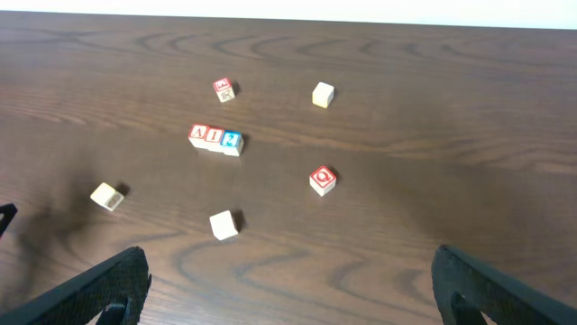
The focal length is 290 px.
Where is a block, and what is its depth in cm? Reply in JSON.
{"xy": [323, 179], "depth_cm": 45.3}
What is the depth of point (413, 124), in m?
0.522
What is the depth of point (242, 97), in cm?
58.8
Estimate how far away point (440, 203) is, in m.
0.448
